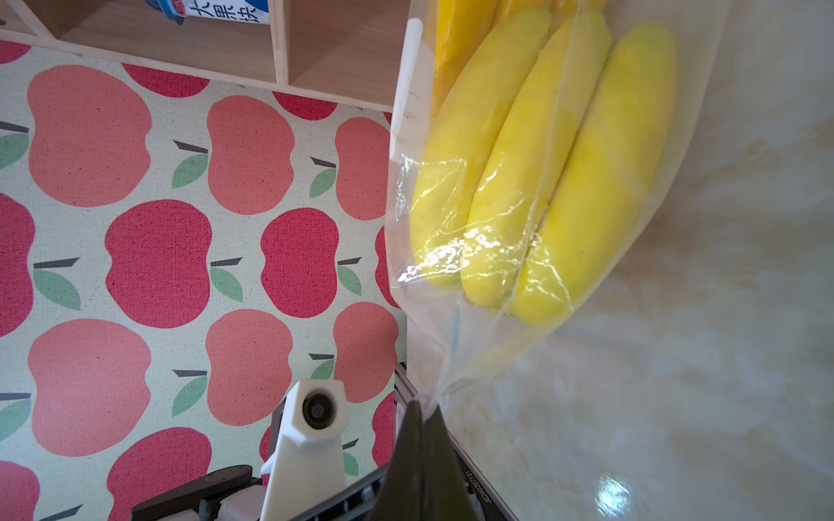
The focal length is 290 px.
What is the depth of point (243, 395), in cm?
51.7
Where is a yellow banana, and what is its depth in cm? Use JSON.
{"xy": [525, 165], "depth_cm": 10.7}
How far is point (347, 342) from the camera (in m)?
0.58
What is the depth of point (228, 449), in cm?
51.1
